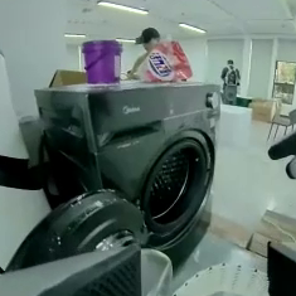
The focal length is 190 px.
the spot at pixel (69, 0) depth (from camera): 3483 millimetres
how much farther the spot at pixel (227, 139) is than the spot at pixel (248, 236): 2229 millimetres
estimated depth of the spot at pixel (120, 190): 512 millimetres
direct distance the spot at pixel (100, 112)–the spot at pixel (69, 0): 4560 millimetres
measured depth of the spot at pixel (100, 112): 430 millimetres
